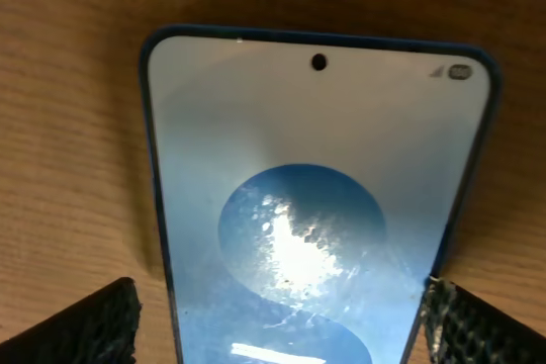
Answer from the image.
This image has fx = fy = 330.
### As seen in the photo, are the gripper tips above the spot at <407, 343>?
Yes.

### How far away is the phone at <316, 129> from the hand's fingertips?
5.0 cm.

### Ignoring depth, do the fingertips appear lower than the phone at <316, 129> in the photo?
Yes.

